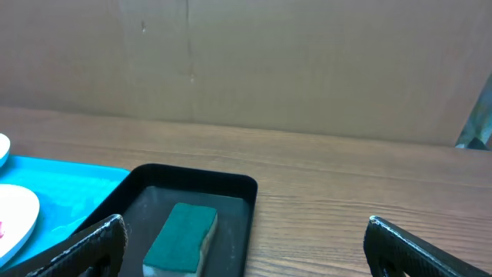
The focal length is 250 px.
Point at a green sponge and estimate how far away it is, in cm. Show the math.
Pixel: (177, 254)
Endpoints: (158, 235), (207, 252)
Size in pixels = sqrt((207 - 158)**2 + (252 - 235)**2) = 52 px
Physical size ~ 5.7 cm
Depth = focal length * physical size / size in pixels = 250 * 5.7 / 52 = 27.4 cm
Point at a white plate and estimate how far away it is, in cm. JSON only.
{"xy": [19, 201], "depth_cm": 33.9}
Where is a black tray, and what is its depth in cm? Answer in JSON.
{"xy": [157, 185], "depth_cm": 39.4}
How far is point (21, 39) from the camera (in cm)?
58.6
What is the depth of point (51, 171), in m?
0.42
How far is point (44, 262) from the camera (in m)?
0.06
